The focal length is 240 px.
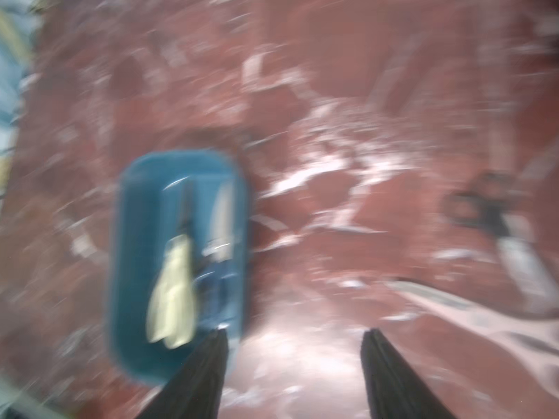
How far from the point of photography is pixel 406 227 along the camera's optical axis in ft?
0.864

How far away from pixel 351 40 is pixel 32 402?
710mm

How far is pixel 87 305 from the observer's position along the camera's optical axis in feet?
1.290

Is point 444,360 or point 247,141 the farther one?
point 247,141

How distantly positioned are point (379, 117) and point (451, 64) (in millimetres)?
94

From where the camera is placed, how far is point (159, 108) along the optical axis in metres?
0.376

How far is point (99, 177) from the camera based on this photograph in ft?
1.323

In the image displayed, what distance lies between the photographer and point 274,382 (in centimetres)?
29.8

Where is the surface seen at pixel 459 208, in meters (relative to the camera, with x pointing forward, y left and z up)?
(0.247, -0.198, 0.000)

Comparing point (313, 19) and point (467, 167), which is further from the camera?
point (313, 19)

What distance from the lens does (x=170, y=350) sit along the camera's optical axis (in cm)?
32.5

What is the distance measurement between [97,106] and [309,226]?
0.407 metres

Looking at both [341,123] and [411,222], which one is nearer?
[411,222]

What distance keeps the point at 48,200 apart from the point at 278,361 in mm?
464

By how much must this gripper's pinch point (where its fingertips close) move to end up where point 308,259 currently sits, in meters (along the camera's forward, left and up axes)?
(0.199, -0.031, -0.009)

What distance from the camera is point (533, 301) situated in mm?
225

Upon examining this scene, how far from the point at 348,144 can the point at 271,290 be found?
0.198m

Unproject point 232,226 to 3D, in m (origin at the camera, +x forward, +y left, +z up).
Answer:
(0.314, 0.061, -0.021)

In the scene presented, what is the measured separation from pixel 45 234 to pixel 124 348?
28.1 centimetres

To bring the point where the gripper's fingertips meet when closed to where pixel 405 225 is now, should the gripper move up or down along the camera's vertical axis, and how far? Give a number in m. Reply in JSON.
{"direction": "up", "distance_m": 0.033}

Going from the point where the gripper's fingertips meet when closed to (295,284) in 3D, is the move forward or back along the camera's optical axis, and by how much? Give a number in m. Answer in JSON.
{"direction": "forward", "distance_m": 0.202}

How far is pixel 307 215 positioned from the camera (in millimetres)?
298

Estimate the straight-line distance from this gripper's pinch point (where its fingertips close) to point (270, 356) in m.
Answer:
0.241

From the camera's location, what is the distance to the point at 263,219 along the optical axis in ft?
1.033

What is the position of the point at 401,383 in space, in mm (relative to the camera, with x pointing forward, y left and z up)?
(64, -34, -45)
